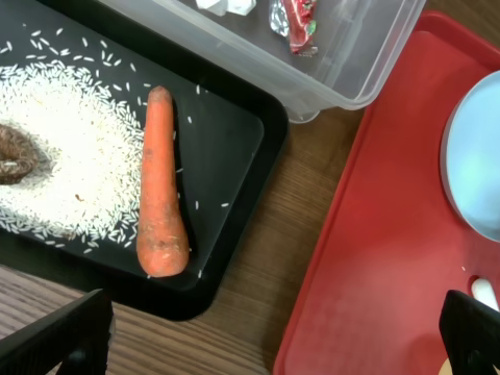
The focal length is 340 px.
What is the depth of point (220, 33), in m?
0.192
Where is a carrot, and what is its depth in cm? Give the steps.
Pixel: (161, 249)
Edges: (162, 88), (162, 276)
Span in pixels = 276 - 88 = 188 px
Actual span ≈ 14.5 cm
Depth = focal length × actual span / span in pixels = 340 × 14.5 / 188 = 26.2 cm
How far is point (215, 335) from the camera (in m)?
0.300
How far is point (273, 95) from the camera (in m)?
0.263
